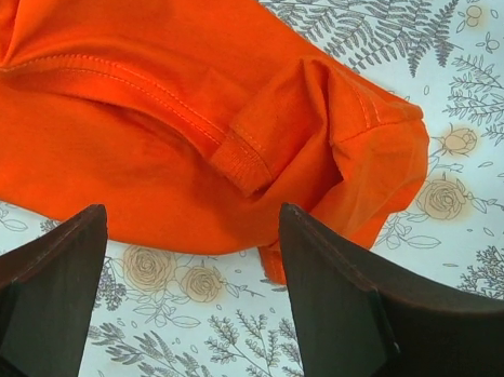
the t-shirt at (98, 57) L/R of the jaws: left
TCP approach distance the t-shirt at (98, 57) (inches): 5
